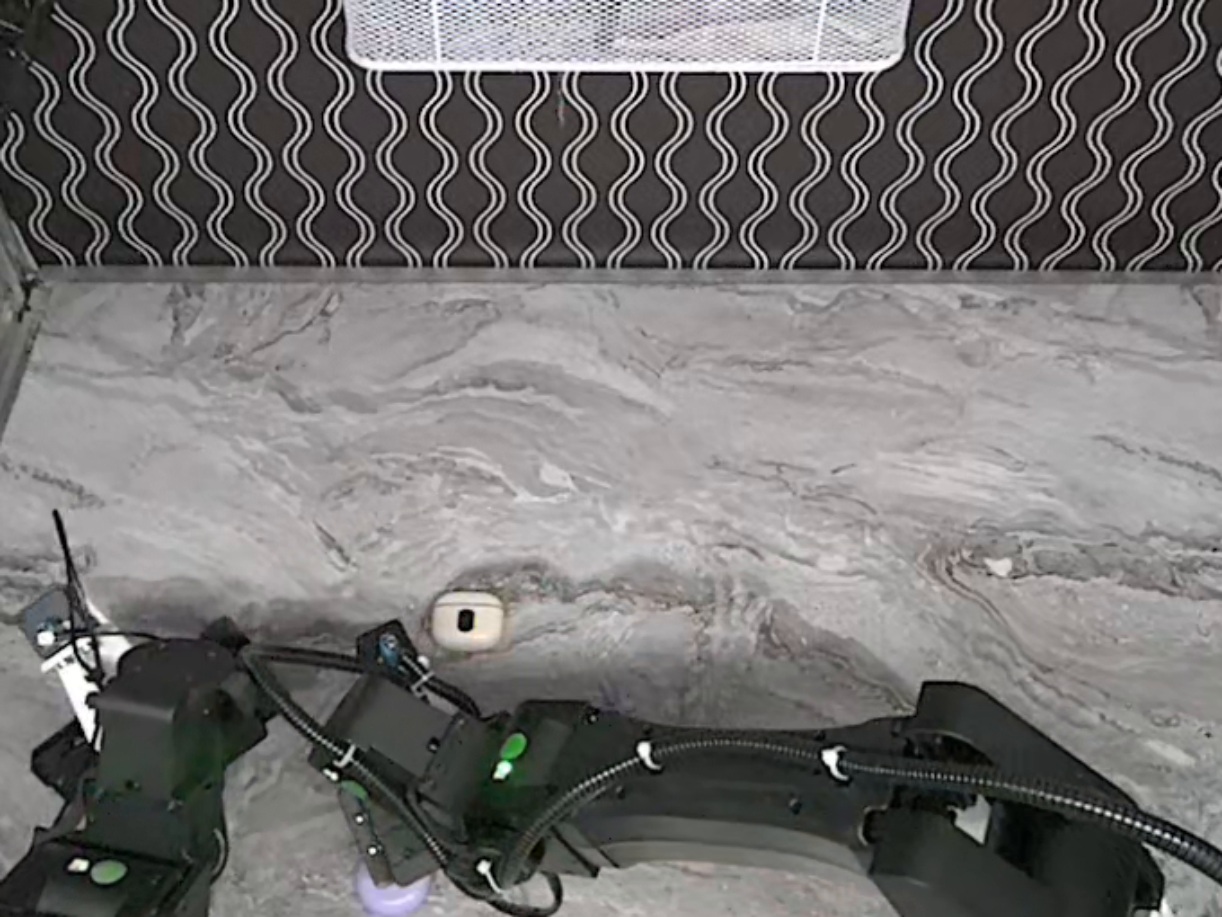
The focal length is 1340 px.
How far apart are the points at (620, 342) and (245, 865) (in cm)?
53.5
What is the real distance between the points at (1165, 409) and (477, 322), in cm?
60.1
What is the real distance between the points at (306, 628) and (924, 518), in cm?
49.0
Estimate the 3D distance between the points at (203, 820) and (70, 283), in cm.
71.6
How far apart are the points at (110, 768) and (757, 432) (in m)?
0.629
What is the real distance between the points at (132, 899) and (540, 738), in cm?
20.4
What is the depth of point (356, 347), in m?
1.191
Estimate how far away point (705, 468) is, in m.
1.096
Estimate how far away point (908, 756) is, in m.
0.551
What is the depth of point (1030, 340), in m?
1.184
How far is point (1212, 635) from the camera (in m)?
1.005
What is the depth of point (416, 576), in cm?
103.7
